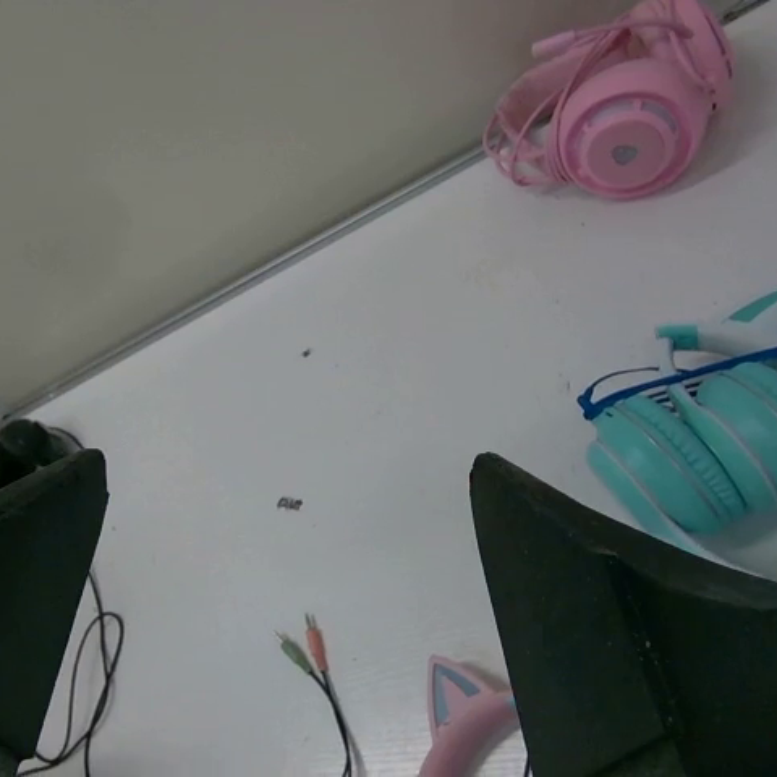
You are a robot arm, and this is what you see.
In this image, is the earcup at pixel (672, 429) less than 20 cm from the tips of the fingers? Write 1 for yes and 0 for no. 0
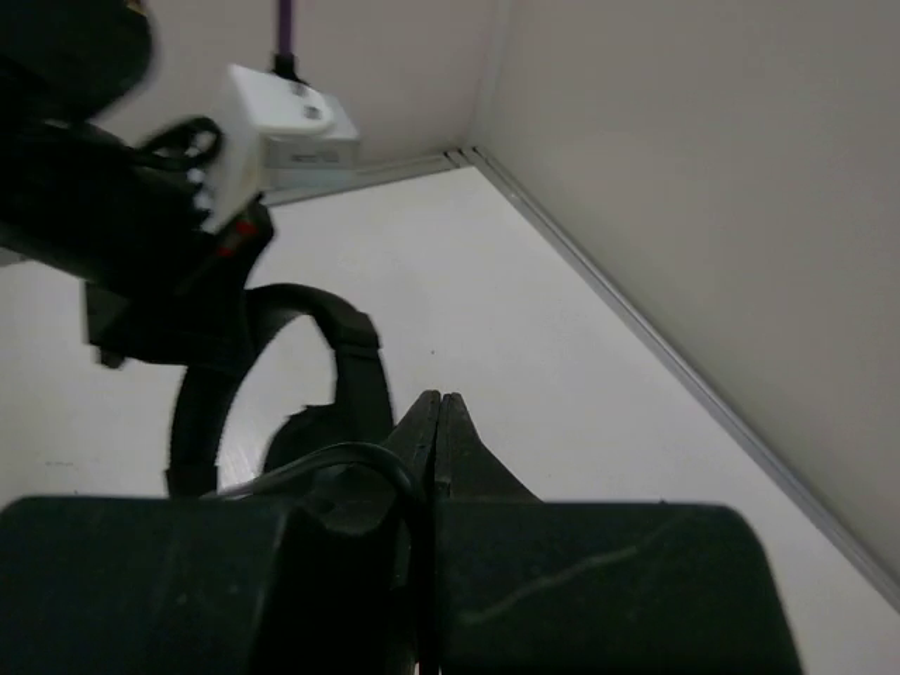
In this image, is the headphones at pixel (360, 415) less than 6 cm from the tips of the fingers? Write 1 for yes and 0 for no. 0
